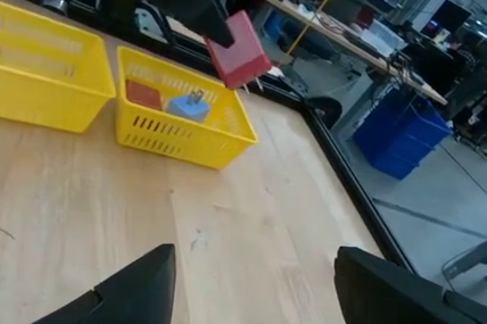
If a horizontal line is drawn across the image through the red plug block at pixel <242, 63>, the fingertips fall below it.
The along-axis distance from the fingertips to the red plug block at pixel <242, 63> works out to 26.6 centimeters.
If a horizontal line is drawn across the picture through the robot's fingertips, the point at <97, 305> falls below it.
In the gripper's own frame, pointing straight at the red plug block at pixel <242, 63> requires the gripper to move up.
